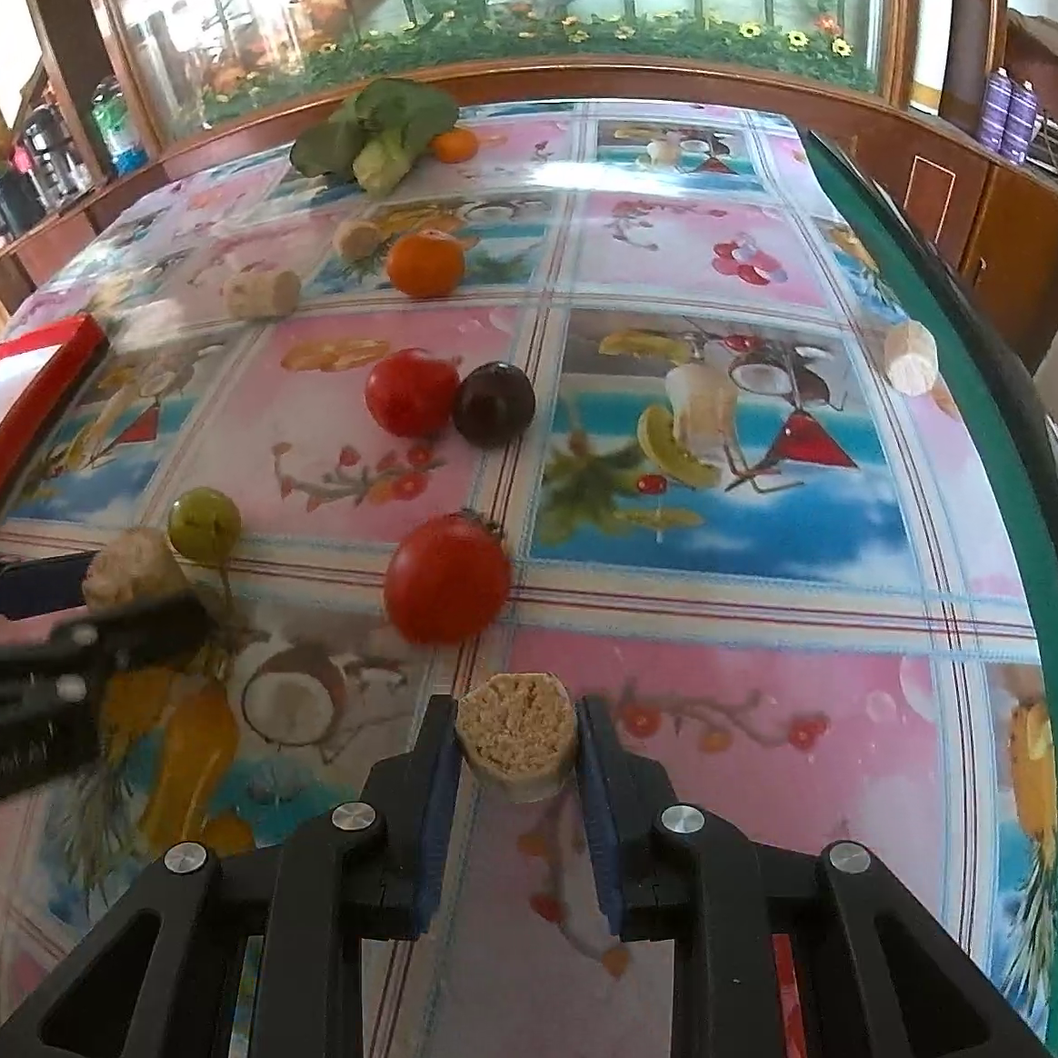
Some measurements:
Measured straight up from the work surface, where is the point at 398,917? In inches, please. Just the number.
2.2
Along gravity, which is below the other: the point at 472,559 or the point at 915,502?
point at 915,502
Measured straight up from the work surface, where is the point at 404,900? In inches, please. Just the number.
2.2
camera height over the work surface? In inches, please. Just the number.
5.2
